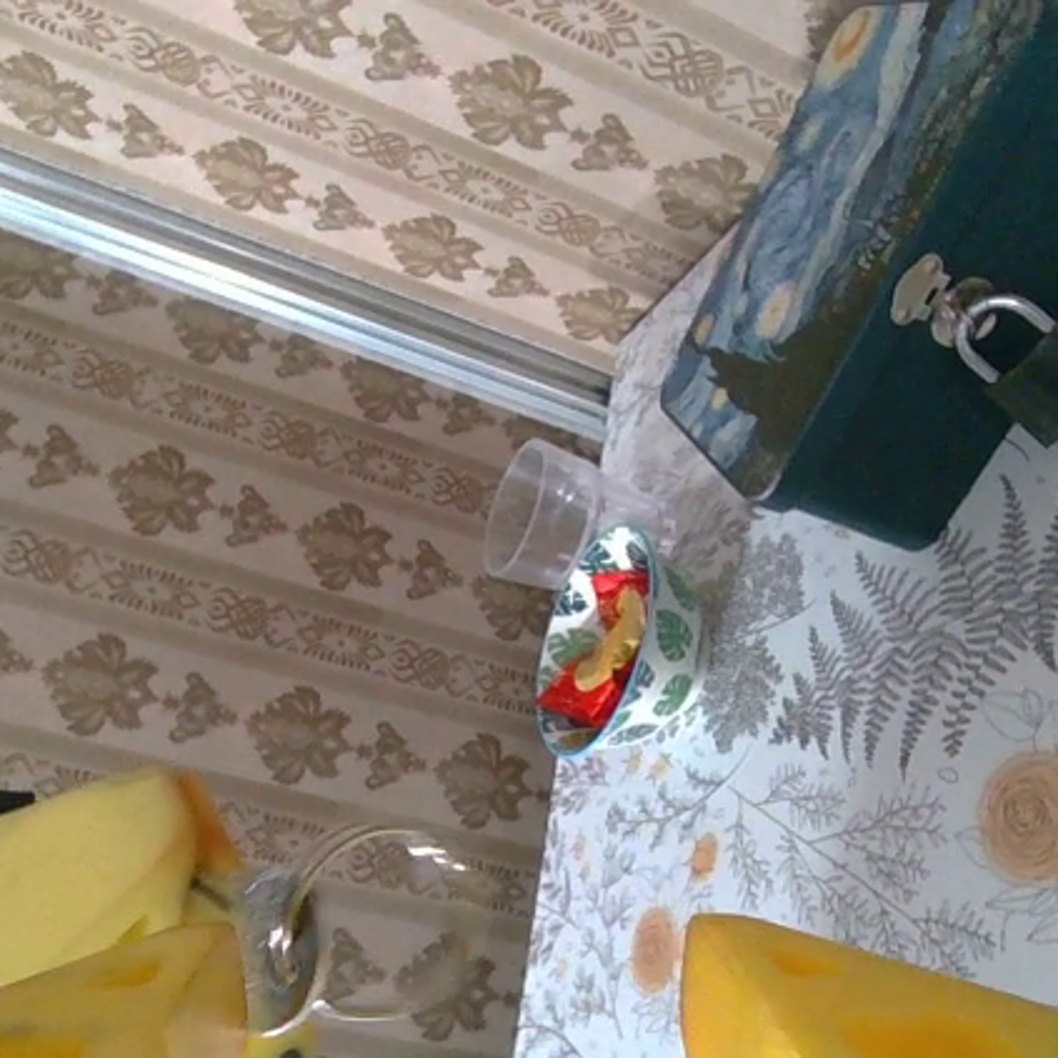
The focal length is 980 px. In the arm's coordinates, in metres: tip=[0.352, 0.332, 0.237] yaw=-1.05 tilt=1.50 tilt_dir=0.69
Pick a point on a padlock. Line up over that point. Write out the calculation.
Padlock: pixel (1046, 381)
Spot straight below the gripper: right of the picture
Offset right in the picture ≈ 0.031 m (as if seen from straight overhead; perspective puts the point's pixel left of the landing spot)
Offset up in the picture ≈ 0.233 m
Picture right, in the arm's axes = (cos(yaw), sin(yaw)) = (cos(-1.05), sin(-1.05)) = (0.498, -0.867)
Picture up, in the arm's axes = (-sin(yaw), cos(yaw)) = (0.867, 0.498)
Move = offset right × picture right + offset up × picture up = 0.031 × (0.498, -0.867) + 0.233 × (0.867, 0.498) = (0.217, 0.089) m
Target = tip + move = (0.352, 0.332) + (0.217, 0.089) = (0.569, 0.421) m
Distance to move = √(0.217² + 0.089²) = 0.235 m
Lined up before the move (within 0.02 m)? 0.235 ≥ 0.02, so no
